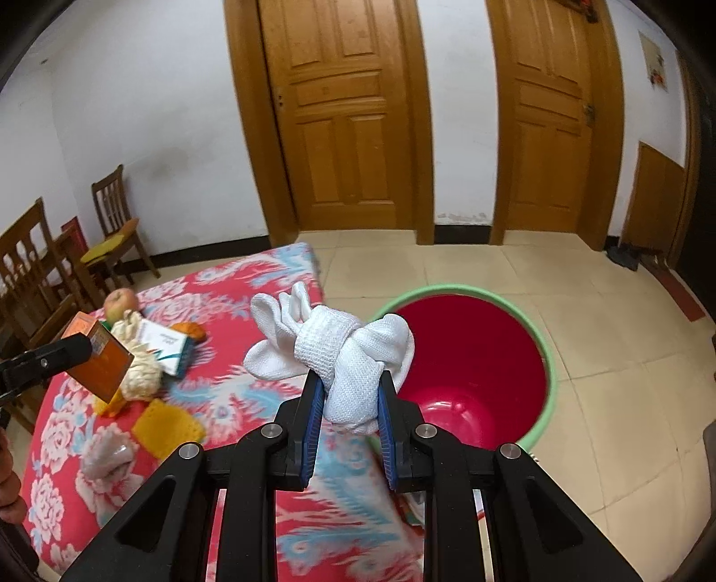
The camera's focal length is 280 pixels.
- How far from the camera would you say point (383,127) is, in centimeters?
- 132.7 cm
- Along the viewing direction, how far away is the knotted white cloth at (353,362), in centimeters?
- 10.6 cm
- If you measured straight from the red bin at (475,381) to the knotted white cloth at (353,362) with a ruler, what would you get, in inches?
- 15.7 in
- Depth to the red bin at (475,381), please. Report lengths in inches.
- 16.9 in
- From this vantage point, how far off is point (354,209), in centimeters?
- 169.5 cm
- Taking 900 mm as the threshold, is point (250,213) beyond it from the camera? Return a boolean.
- true
